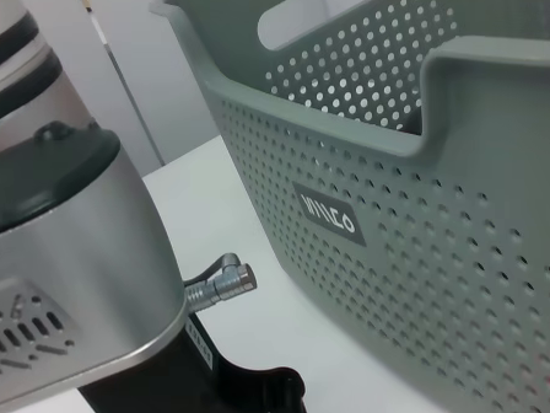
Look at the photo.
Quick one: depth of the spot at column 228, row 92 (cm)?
35.3 cm
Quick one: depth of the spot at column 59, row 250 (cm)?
18.8 cm
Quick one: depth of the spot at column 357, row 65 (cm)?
51.0 cm
